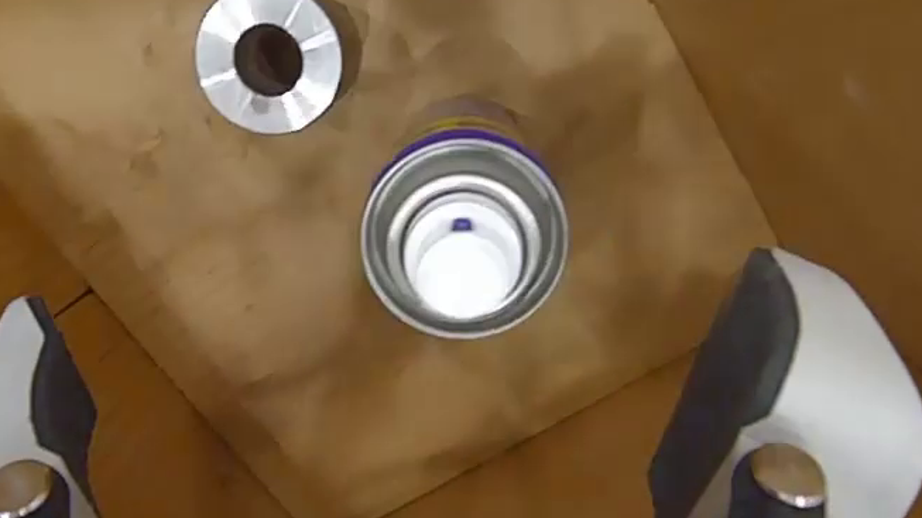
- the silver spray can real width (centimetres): 4.4
